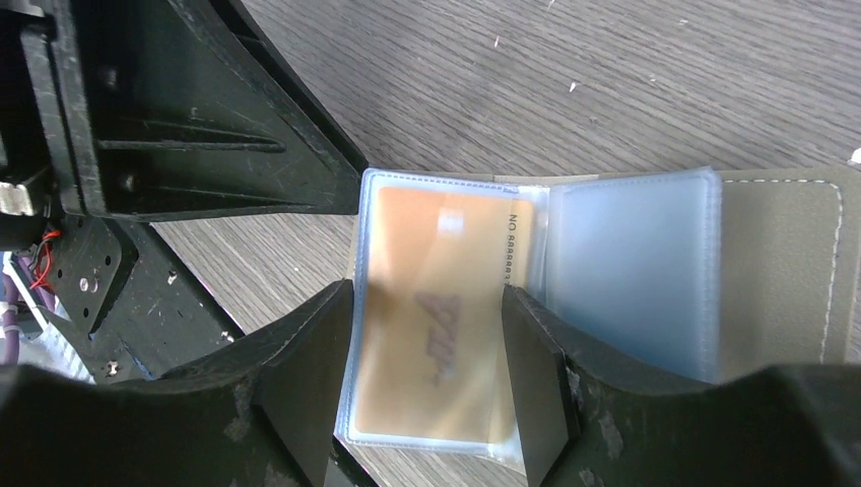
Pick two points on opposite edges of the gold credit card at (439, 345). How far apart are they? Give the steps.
True span: about 8.5 cm
Edges: (432, 437), (453, 193)
Apparent span = sqrt((453 - 432)^2 + (437 - 193)^2) = 245 px
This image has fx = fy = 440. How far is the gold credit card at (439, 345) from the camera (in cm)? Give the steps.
Depth = focal length * true span / apparent span = 440 * 8.5 / 245 = 15.3 cm
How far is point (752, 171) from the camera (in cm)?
12.7
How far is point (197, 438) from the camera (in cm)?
5.4
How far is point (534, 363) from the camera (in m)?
0.101
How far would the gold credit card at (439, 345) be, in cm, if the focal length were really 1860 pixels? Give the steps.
Depth = focal length * true span / apparent span = 1860 * 8.5 / 245 = 64.5 cm
